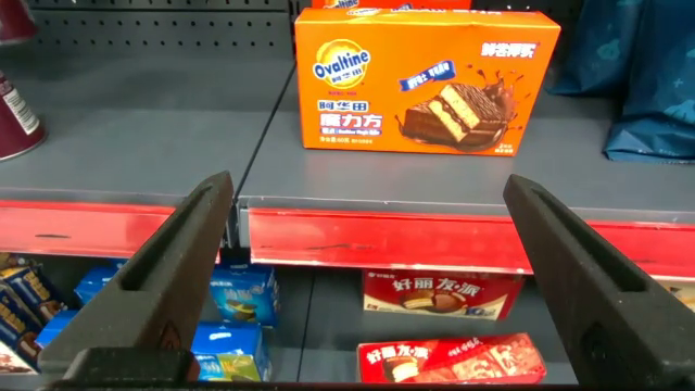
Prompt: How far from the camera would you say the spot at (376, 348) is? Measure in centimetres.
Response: Maybe 49.8cm.

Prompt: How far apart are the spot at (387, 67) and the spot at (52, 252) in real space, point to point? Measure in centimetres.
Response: approx 28.9cm

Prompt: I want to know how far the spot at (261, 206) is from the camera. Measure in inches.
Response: Roughly 10.1in.

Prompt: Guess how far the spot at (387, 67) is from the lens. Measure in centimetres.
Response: Looks like 26.4cm.

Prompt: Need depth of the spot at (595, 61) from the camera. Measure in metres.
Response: Estimated at 0.369m.

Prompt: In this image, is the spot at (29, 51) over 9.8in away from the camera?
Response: Yes

